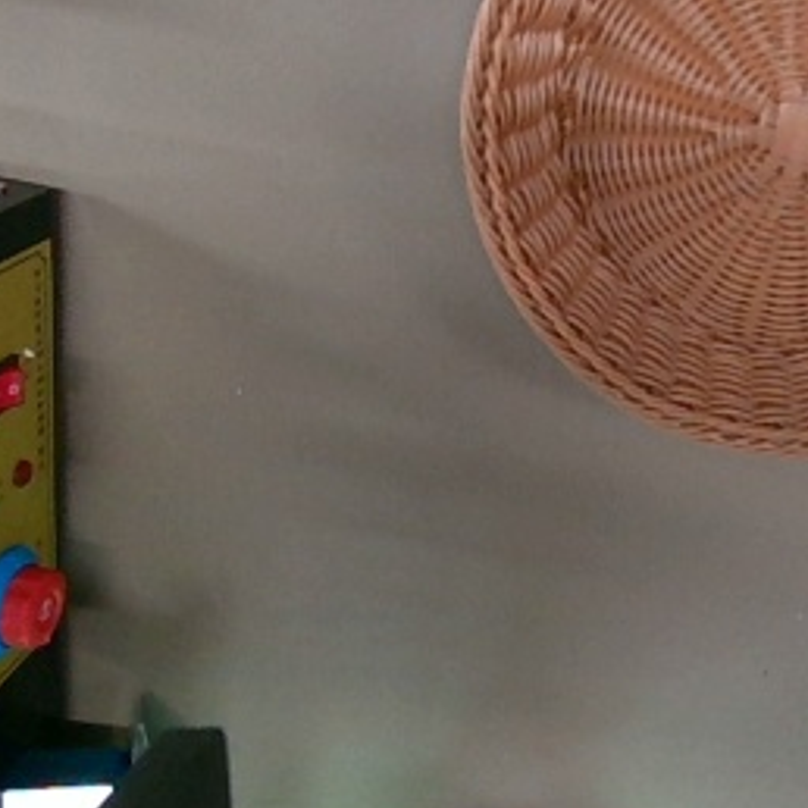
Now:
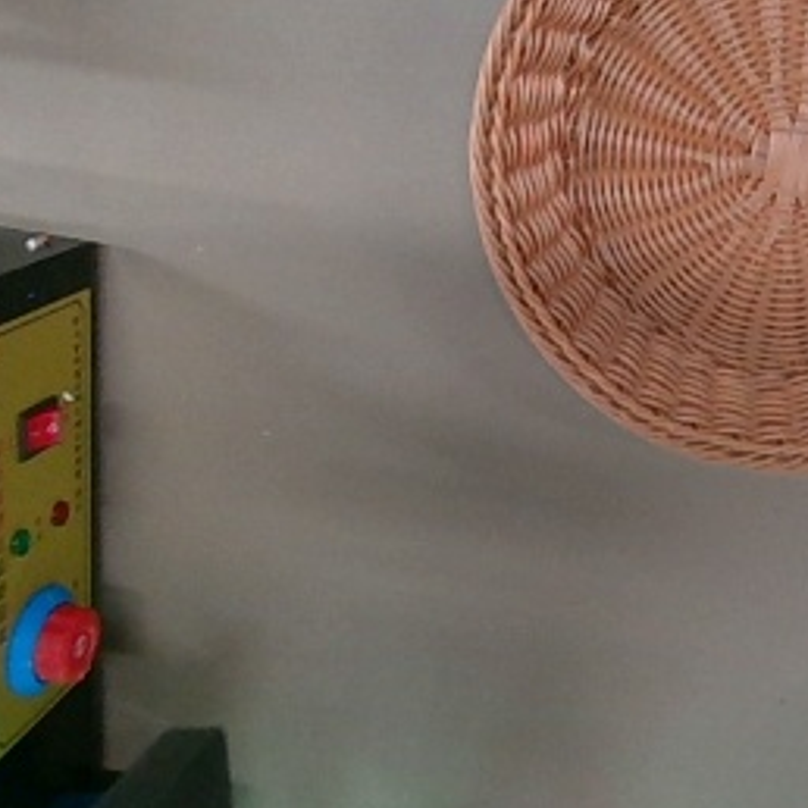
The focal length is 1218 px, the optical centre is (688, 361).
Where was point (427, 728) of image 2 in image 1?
[403, 689]
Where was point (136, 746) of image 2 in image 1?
[102, 700]
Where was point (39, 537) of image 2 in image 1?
[0, 499]
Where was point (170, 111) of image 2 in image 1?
[137, 51]
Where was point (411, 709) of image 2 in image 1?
[388, 670]
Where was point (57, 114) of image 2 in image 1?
[14, 50]
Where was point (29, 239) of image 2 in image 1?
out of view
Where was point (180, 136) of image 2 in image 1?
[147, 78]
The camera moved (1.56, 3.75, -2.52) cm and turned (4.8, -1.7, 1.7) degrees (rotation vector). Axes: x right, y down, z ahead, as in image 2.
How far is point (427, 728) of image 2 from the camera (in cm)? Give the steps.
Same point in image 1: (403, 689)
Lens distortion: small
Without the rotation = (403, 689) rotated by (-4.8, 1.7, -1.7) degrees = (445, 807)
Shift in y = 807 - 728 = 79 px
Pixels from centre = 807 - 361 = 446 px
Depth = (focal length · move down - pixels from centre · move ahead) / shift = (1218 · 3.75 - 446 · (-2.52)) / 79 = (4567.5 - (-1123.92)) / 79 = 5691.42 / 79 = 72.0 cm
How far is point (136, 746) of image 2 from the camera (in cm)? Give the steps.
Same point in image 1: (102, 700)
Lens distortion: small
Without the rotation = (102, 700) rotated by (-4.8, 1.7, -1.7) degrees = (142, 824)
Shift in y = 824 - 746 = 78 px
Pixels from centre = 824 - 361 = 463 px
Depth = (focal length · move down - pixels from centre · move ahead) / shift = (1218 · 3.75 - 463 · (-2.52)) / 78 = (4567.5 - (-1166.76)) / 78 = 5734.26 / 78 = 73.5 cm
